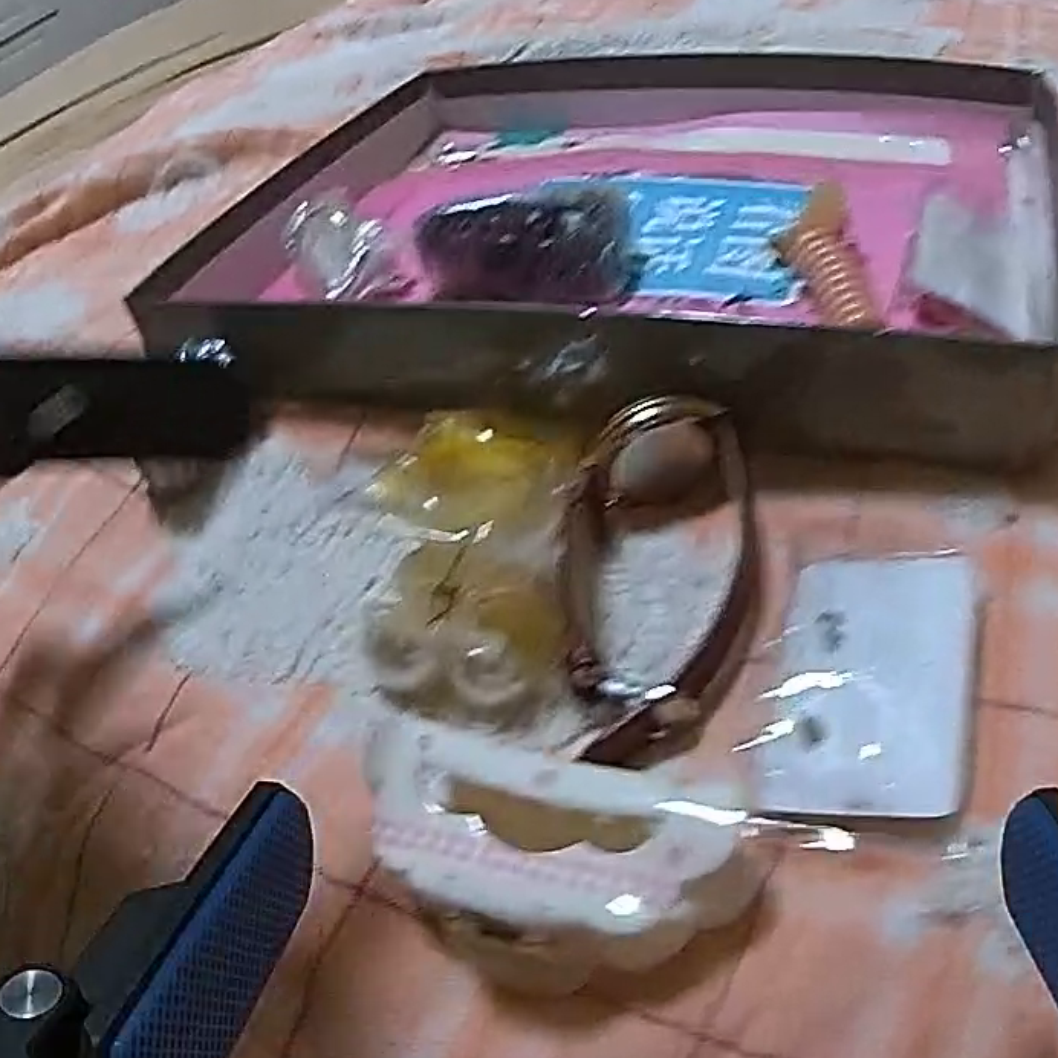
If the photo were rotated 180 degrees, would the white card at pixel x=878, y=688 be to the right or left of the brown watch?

left

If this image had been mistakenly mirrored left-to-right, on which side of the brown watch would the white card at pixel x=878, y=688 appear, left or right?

left

